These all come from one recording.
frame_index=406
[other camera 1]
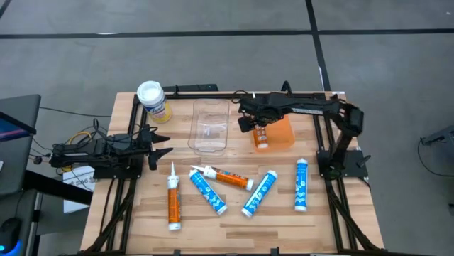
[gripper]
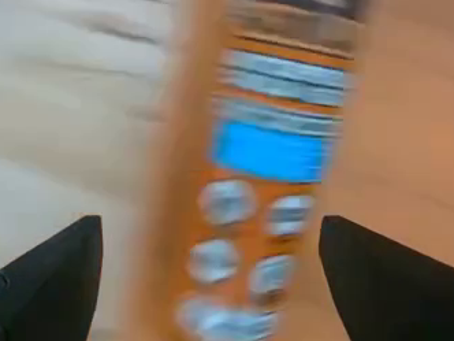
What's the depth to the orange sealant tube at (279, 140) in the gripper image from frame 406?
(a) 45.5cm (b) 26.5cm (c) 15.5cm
c

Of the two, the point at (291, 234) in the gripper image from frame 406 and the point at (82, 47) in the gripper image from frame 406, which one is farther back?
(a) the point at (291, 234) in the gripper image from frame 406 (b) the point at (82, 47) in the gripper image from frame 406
b

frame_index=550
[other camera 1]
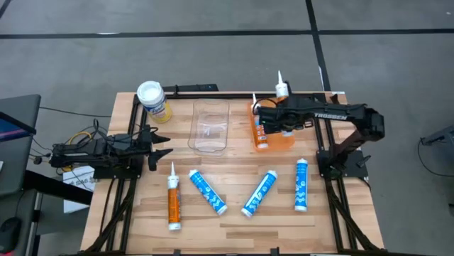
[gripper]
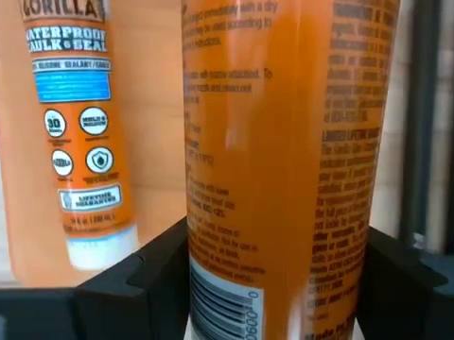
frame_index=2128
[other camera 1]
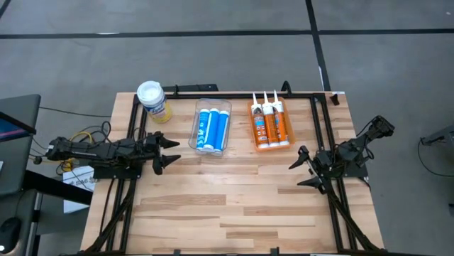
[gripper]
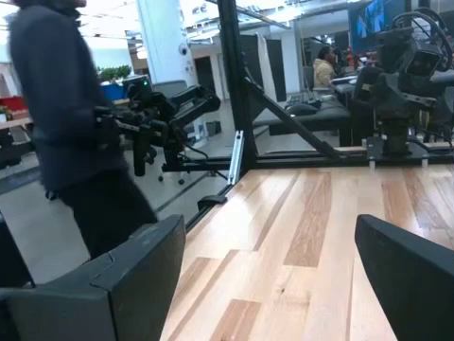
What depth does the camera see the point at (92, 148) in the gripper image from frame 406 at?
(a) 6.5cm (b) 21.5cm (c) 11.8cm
b

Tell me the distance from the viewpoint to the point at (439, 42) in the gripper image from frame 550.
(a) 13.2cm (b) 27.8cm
b

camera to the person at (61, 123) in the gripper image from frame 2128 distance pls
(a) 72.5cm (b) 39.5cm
a

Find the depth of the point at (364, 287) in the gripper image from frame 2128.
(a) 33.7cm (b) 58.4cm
a

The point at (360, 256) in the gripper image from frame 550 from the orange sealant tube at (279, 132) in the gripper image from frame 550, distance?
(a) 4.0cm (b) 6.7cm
a

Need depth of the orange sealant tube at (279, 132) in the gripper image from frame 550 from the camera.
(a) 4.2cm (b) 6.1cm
b

